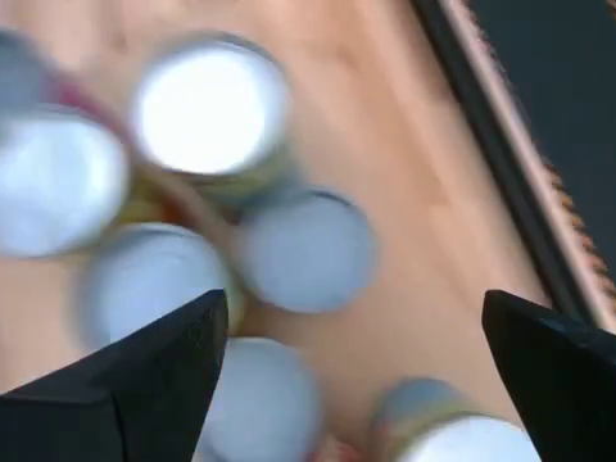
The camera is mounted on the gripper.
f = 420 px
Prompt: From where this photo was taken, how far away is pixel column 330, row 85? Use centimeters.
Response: 33.6 cm.

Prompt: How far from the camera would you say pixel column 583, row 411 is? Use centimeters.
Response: 7.0 cm.

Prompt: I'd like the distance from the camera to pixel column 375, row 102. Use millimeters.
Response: 331 mm.

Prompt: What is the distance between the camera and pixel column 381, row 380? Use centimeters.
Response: 28.8 cm.

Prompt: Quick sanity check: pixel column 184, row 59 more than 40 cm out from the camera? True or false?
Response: False.

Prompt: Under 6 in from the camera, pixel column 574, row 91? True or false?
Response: False.

